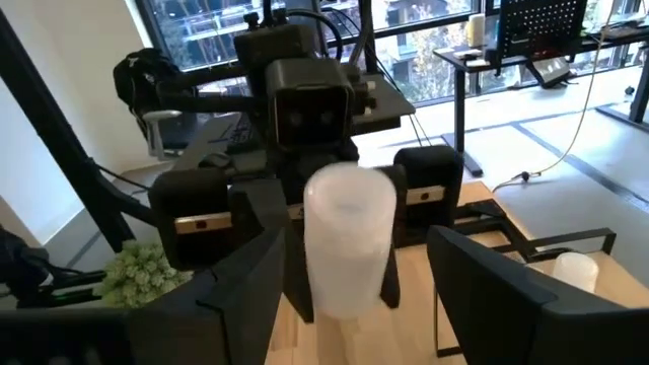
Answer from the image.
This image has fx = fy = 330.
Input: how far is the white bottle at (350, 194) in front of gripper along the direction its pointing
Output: 8 mm.
